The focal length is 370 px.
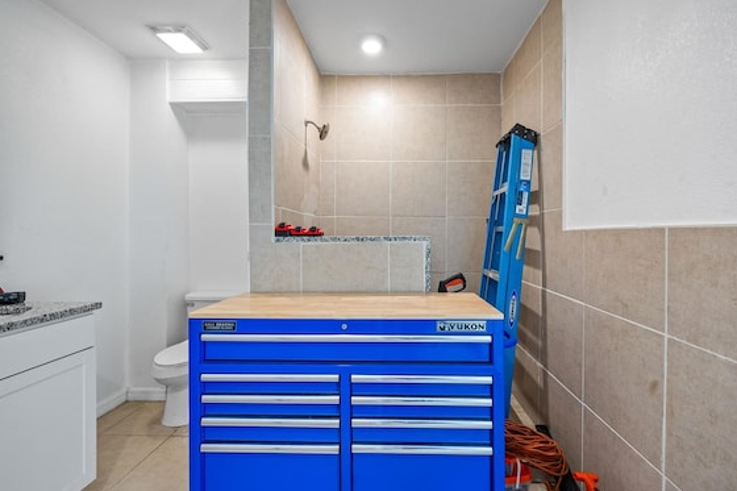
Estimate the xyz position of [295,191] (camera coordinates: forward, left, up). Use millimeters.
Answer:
(2459, 476, 359)

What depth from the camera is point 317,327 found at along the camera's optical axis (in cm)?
143

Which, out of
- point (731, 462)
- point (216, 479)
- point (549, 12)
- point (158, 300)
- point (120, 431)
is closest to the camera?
point (731, 462)

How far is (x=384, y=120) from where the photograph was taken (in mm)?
3127

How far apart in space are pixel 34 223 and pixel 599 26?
124 inches

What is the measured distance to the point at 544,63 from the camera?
2160mm

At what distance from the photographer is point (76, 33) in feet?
8.25

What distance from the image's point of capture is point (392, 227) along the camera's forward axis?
124 inches

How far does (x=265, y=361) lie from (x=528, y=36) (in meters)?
2.60

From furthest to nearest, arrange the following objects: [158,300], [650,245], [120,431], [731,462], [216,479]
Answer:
[158,300] → [120,431] → [216,479] → [650,245] → [731,462]

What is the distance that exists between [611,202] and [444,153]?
180 centimetres

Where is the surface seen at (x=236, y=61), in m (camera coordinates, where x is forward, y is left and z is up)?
(2.98, 1.05, 1.47)

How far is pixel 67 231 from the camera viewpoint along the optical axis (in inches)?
96.5

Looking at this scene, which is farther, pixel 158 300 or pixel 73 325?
pixel 158 300

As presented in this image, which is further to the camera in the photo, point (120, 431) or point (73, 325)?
point (120, 431)

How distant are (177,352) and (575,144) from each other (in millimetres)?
2775

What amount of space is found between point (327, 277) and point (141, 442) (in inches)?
62.8

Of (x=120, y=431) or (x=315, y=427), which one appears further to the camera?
(x=120, y=431)

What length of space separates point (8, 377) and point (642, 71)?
8.52ft

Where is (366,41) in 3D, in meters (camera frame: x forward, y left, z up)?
(2.60, 0.01, 1.45)

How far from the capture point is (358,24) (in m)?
2.43

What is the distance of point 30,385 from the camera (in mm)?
1528

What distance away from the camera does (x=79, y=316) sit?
1768 mm
